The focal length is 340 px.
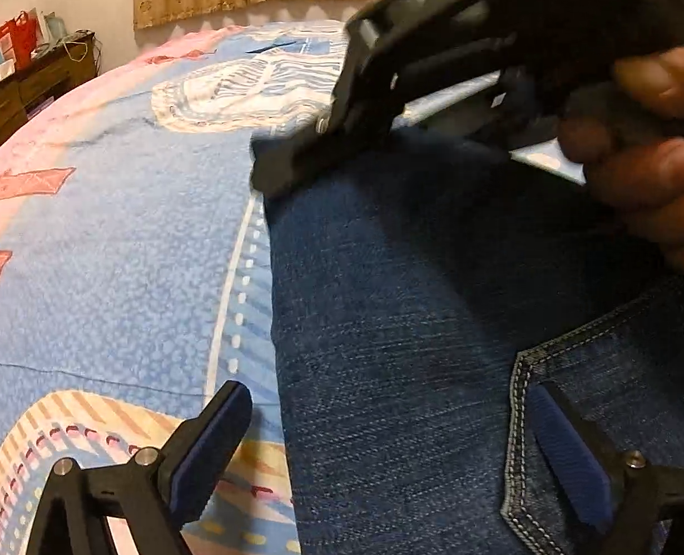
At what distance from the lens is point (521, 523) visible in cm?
7.4

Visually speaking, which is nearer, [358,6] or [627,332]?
[627,332]

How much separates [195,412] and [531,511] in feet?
0.410

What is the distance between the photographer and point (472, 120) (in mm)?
122

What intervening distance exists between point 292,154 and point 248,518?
125mm

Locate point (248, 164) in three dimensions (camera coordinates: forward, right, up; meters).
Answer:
(0.240, -0.071, 0.084)

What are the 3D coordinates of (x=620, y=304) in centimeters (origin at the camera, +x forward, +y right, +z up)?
(10.9, 11.8, -1.1)

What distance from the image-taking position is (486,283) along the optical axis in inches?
4.68

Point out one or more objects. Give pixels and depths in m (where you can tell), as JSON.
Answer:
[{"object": "brown dresser", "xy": [5, 110]}, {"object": "stitched back pocket", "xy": [634, 405], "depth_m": 0.092}, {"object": "dark denim pants", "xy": [439, 349], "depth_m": 0.111}]

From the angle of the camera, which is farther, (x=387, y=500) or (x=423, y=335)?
(x=423, y=335)

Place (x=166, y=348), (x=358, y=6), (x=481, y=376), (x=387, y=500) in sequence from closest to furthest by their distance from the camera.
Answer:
(x=387, y=500) → (x=481, y=376) → (x=166, y=348) → (x=358, y=6)

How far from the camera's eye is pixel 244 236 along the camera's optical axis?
0.184m

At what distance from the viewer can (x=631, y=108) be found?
0.062 metres

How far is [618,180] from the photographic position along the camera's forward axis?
73 mm

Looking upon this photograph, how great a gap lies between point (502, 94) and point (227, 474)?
0.176m

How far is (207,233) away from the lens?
0.186 metres

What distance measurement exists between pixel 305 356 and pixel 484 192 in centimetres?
9.5

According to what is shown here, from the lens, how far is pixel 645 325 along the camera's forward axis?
105 millimetres
